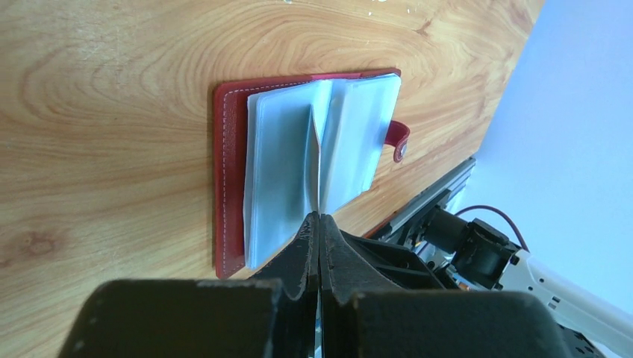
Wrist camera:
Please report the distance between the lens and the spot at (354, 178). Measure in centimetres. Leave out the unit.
23.4
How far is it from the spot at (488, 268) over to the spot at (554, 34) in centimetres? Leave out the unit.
48.6
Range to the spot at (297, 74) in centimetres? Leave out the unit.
15.9
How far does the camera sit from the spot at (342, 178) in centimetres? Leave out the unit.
21.7
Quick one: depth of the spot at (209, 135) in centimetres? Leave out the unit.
13.3
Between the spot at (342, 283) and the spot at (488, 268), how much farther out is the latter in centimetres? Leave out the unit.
39.3
